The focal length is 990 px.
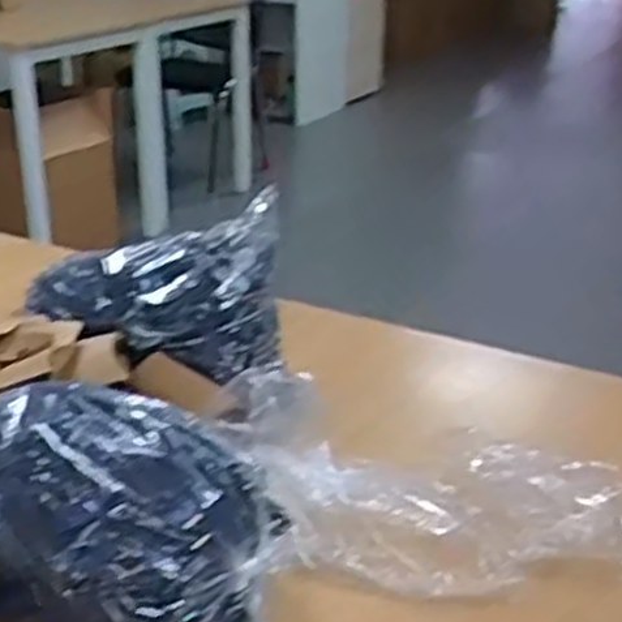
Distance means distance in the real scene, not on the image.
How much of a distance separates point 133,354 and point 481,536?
0.330 m

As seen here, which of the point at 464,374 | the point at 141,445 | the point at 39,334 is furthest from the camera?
the point at 464,374

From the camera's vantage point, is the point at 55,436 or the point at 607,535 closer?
the point at 55,436

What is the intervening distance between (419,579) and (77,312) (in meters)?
0.378

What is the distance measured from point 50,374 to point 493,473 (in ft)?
1.111

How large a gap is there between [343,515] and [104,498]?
177mm

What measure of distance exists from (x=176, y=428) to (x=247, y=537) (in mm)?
80

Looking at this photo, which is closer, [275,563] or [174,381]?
[275,563]

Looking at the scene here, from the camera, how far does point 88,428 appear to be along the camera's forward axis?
0.613m

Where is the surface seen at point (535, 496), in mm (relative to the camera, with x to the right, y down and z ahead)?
(160, 132, 712)

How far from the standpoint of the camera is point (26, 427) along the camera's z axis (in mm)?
625

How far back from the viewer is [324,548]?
2.260 ft

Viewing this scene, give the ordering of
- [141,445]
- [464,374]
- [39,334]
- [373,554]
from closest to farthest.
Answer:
[141,445] < [373,554] < [39,334] < [464,374]

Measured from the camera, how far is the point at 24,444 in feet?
2.028

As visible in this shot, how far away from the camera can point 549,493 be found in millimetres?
735

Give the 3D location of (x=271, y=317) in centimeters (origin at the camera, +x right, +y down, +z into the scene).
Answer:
(-3.5, 0.6, 88.5)

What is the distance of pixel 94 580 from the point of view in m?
0.569

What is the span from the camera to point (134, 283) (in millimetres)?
862

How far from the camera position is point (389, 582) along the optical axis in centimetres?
67.2

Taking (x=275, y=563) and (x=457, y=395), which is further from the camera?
(x=457, y=395)

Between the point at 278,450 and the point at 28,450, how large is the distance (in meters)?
0.186

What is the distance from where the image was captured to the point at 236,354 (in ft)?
2.812

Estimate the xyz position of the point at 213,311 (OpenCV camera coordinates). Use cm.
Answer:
(-8.5, 0.0, 86.0)
